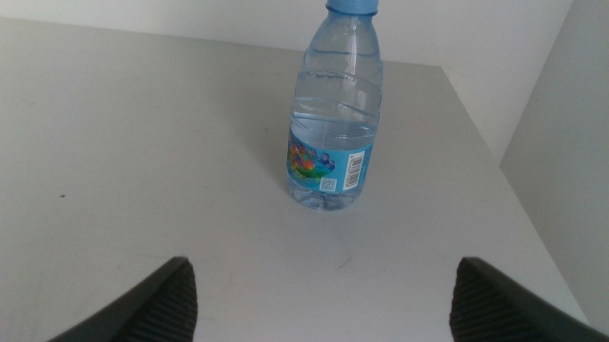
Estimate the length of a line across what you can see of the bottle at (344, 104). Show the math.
Physical size ~ 5.9 cm
Edges: (294, 98), (377, 108)
Size in pixels = sqrt((377 - 294)**2 + (108 - 98)**2) = 84 px
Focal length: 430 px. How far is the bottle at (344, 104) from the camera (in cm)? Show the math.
Distance from the camera = focal length * physical size / size in pixels = 430 * 5.9 / 84 = 30.2 cm
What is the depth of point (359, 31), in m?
0.265
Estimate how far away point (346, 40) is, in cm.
26.7
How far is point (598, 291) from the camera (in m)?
0.472
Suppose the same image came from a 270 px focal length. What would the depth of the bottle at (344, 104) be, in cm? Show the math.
Distance from the camera = focal length * physical size / size in pixels = 270 * 5.9 / 84 = 19.0 cm
